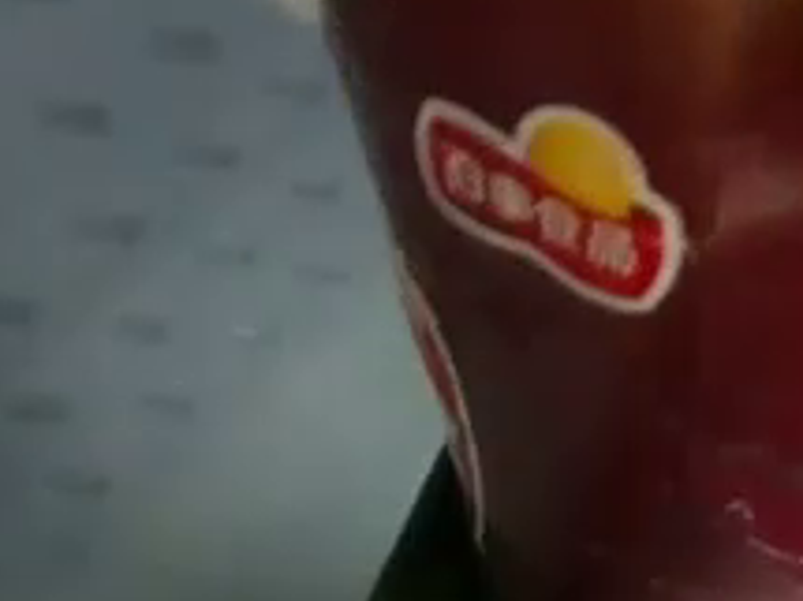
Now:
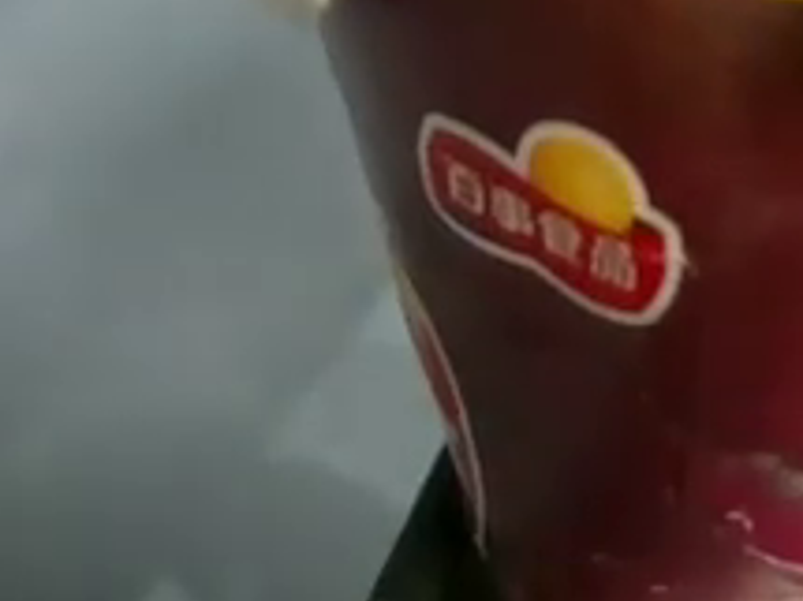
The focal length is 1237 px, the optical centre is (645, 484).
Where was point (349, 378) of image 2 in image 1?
out of view
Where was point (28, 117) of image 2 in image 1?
hidden
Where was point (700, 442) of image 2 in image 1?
on the gripper
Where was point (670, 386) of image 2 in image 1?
on the gripper
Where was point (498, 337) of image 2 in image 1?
on the gripper
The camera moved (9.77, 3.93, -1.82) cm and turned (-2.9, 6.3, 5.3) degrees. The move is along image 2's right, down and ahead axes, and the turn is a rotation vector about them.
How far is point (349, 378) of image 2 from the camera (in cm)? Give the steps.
Same point in image 1: out of view, so can't triangulate
Depth by eye ≈ 28.3 cm
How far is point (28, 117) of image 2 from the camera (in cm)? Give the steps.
Same point in image 1: hidden, so can't triangulate
Depth by eye ≈ 32.2 cm
